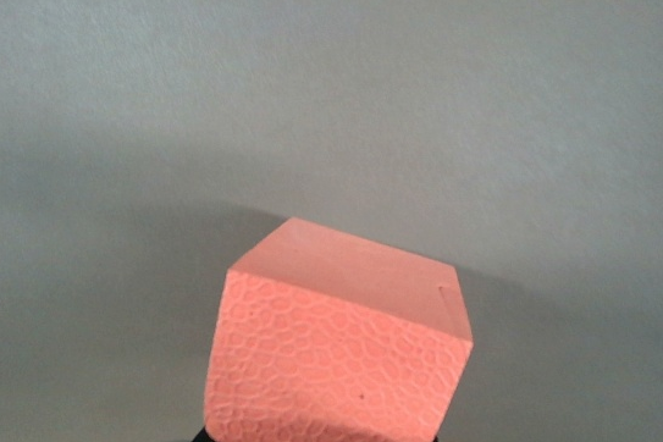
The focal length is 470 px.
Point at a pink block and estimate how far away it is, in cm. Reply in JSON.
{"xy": [343, 341], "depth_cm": 10.1}
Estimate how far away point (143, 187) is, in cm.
22.2
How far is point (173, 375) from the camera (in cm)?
24.0
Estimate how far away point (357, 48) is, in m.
0.207
